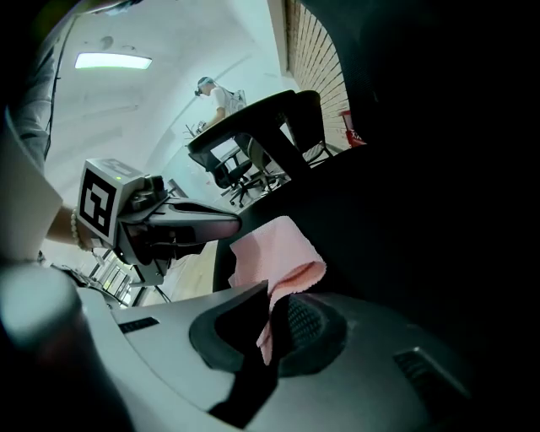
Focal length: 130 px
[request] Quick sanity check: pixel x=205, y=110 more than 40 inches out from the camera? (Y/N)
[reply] Y
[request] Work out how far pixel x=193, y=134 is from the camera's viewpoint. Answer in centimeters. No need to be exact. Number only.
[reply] 237
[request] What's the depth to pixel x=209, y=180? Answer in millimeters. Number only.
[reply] 3138
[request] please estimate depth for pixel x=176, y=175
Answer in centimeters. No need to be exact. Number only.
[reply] 308
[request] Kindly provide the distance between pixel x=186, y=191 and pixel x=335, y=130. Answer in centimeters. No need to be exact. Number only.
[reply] 396
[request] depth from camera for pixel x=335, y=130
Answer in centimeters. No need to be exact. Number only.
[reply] 129
